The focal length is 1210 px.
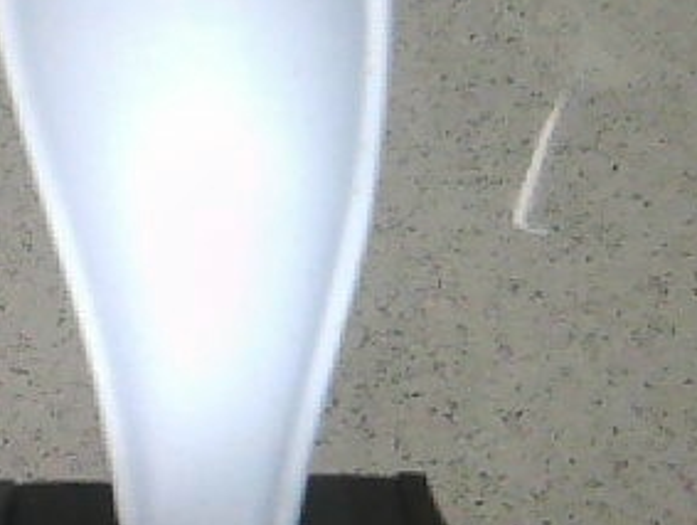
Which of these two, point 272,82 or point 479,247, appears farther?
point 479,247

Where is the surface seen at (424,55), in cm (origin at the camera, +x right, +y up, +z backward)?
(3.0, 8.2, -49.2)

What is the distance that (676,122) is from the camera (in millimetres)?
486

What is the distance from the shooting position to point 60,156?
10.4cm

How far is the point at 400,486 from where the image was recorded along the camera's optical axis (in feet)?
0.360

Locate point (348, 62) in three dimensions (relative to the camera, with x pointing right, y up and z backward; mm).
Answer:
(0, 18, -111)

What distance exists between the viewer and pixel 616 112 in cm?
48.5

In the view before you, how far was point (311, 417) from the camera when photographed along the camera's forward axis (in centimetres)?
10.6

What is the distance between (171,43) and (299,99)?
1.4 cm

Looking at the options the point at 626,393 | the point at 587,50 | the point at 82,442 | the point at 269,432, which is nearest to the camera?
the point at 269,432

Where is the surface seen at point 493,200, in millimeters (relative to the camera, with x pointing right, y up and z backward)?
(53, 22, -457)

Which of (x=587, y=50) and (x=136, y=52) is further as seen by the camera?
(x=587, y=50)

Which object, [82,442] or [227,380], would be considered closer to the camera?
[227,380]

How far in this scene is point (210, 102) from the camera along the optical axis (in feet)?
0.373

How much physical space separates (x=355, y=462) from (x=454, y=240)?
9.5 centimetres

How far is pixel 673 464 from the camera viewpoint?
0.408 meters

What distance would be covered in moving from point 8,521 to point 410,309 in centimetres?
33.0

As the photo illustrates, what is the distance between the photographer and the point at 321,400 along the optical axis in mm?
108

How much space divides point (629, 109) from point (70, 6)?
1.300 ft

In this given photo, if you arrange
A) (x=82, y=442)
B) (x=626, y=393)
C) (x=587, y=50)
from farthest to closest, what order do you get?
1. (x=587, y=50)
2. (x=626, y=393)
3. (x=82, y=442)

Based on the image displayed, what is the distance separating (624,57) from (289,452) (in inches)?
16.70

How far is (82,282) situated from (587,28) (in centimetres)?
43.2

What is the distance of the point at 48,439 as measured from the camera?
385mm
